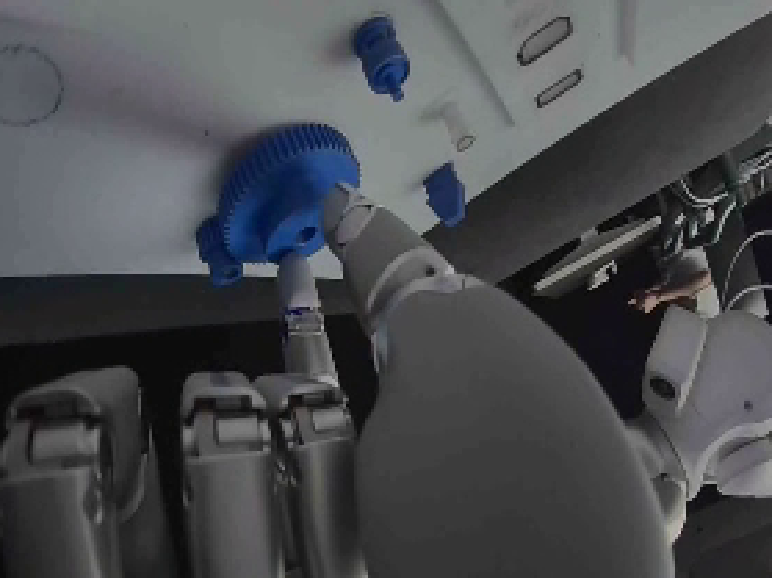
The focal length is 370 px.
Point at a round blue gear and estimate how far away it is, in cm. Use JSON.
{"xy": [272, 197], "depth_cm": 13.5}
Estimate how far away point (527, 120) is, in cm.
16.4
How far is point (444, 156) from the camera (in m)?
0.188
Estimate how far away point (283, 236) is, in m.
0.145
